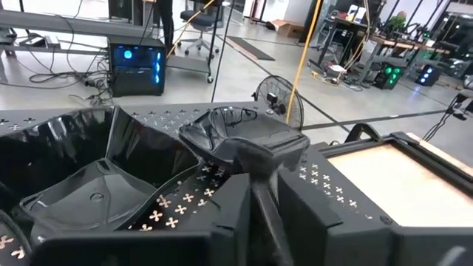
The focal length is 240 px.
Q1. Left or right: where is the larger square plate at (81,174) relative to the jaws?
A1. left

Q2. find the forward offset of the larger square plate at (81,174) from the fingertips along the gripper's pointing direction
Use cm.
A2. 3.9

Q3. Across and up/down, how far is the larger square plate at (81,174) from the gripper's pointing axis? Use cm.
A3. 11.2 to the left, 2.1 down

